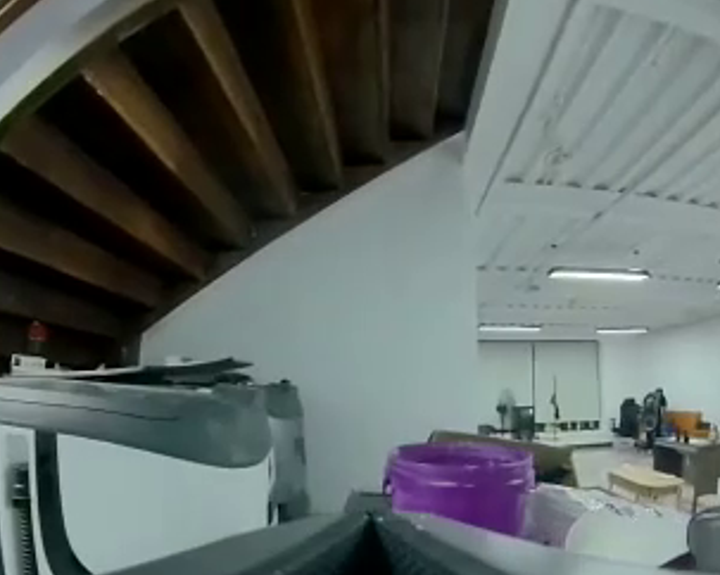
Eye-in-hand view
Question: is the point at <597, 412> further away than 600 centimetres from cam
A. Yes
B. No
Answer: B.

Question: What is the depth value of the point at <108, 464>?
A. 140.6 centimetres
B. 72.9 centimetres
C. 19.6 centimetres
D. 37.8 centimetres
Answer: D.

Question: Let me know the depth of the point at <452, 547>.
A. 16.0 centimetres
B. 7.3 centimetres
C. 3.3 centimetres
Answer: B.

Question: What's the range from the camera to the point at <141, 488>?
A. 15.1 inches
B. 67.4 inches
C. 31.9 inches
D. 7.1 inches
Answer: A.

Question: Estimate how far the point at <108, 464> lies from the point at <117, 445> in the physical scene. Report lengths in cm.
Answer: 3.0 centimetres

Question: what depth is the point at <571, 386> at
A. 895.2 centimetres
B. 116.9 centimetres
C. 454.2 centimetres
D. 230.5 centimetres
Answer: C.

